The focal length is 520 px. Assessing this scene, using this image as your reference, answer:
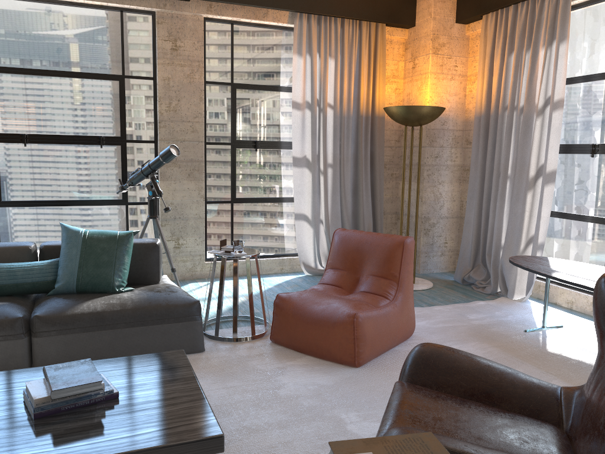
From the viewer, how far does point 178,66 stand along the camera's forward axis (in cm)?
525

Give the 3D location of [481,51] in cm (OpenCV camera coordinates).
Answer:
(188, -185, 552)

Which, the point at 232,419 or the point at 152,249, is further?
the point at 152,249

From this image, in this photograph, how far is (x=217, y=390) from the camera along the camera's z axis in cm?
295

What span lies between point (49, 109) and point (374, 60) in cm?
344

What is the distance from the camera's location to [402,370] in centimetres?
220

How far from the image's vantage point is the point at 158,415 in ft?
6.71

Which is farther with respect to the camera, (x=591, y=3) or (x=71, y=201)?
(x=71, y=201)

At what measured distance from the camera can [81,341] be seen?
10.6 ft

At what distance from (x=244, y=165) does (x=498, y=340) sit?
3164mm

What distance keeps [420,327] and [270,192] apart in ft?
8.07

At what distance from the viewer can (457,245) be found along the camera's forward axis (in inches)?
244

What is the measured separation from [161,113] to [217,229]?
4.36 ft

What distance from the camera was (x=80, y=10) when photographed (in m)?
4.92

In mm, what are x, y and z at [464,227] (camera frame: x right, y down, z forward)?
(1774, 10, 5732)

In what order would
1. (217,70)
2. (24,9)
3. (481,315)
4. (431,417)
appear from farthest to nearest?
(217,70), (24,9), (481,315), (431,417)

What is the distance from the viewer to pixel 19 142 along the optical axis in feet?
16.0

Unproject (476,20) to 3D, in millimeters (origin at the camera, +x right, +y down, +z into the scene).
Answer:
(1880, -2225, 5662)

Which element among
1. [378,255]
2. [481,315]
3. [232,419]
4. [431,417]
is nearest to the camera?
[431,417]

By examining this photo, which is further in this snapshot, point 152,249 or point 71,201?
point 71,201

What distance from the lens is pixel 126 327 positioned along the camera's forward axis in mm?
3318

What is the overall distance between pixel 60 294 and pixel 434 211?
13.4 ft

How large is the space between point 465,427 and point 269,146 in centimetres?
439
